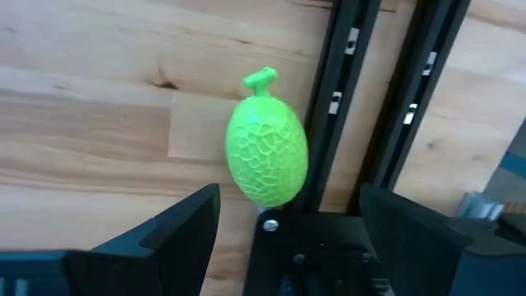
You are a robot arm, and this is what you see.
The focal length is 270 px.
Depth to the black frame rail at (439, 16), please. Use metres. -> 0.157 metres.
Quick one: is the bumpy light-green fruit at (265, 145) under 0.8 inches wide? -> No.
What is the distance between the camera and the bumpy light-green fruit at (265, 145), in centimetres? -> 13.9 centimetres.
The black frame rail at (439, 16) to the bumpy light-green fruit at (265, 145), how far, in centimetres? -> 13.0 centimetres.
